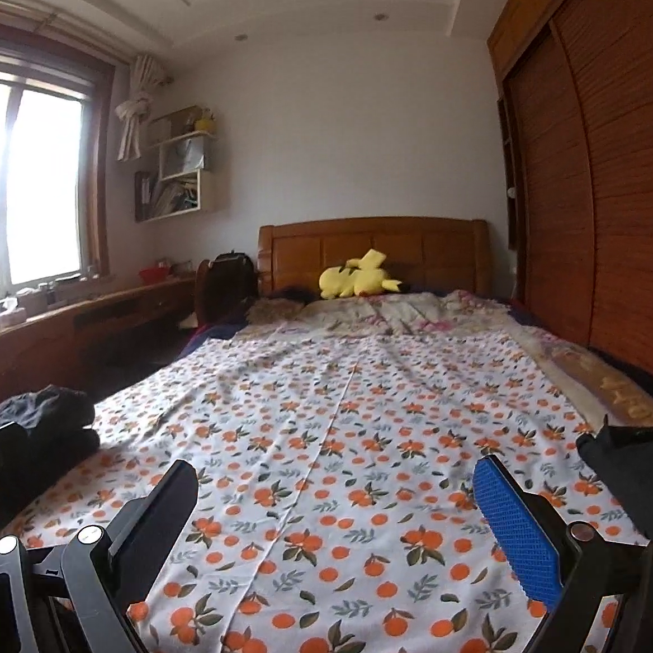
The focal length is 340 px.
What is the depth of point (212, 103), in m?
1.906
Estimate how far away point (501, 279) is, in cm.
205.4
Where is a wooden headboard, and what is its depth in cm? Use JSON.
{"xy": [427, 252], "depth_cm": 199.8}
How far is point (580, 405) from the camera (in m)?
0.584
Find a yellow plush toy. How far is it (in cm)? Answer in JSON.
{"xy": [363, 277], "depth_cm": 190.4}
